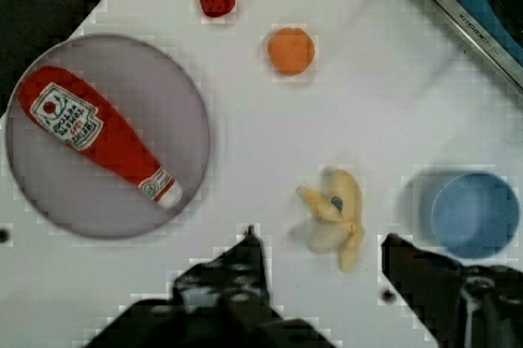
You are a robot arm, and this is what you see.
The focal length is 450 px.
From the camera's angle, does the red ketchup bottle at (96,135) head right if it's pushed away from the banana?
no
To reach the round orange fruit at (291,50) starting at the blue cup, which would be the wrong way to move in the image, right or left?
right
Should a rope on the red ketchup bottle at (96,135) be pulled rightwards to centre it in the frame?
yes
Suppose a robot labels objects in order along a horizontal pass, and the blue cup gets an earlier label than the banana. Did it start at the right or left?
right
